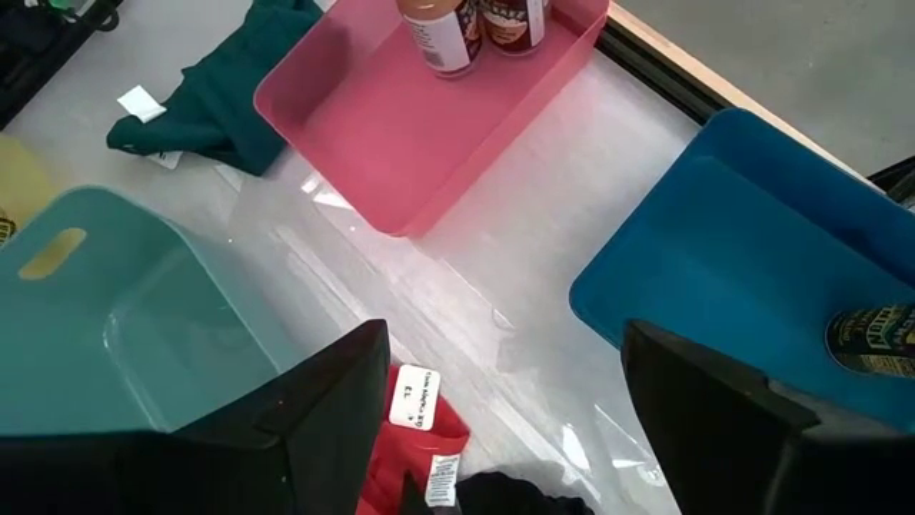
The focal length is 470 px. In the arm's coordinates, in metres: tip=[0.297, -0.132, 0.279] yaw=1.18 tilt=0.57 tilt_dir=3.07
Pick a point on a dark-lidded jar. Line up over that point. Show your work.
Dark-lidded jar: at (872, 341)
Where the gripper would land: (550, 343)
Offset right in the picture ≈ 0.207 m
Offset up in the picture ≈ 0.001 m
Picture right, in the arm's axes = (cos(yaw), sin(yaw)) = (cos(1.18), sin(1.18)) = (0.381, 0.925)
Picture up, in the arm's axes = (-sin(yaw), cos(yaw)) = (-0.925, 0.381)
Move = offset right × picture right + offset up × picture up = 0.207 × (0.381, 0.925) + 0.001 × (-0.925, 0.381) = (0.078, 0.192) m
Goal = tip + move = (0.297, -0.132) + (0.078, 0.192) = (0.375, 0.060) m
Length of the move = √(0.078² + 0.192²) = 0.207 m
Lined up before the move (within 0.02 m)? 0.207 ≥ 0.02, so no
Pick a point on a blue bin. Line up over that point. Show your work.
Blue bin: at (744, 272)
Where the gripper would land: (550, 343)
Offset right in the picture ≈ 0.153 m
Offset up in the picture ≈ 0.056 m
Picture right, in the arm's axes = (cos(yaw), sin(yaw)) = (cos(1.18), sin(1.18)) = (0.381, 0.925)
Picture up, in the arm's axes = (-sin(yaw), cos(yaw)) = (-0.925, 0.381)
Move = offset right × picture right + offset up × picture up = 0.153 × (0.381, 0.925) + 0.056 × (-0.925, 0.381) = (0.006, 0.163) m
Goal = tip + move = (0.297, -0.132) + (0.006, 0.163) = (0.303, 0.031) m
Length of the move = √(0.006² + 0.163²) = 0.163 m
Lined up before the move (within 0.02 m)? 0.163 ≥ 0.02, so no
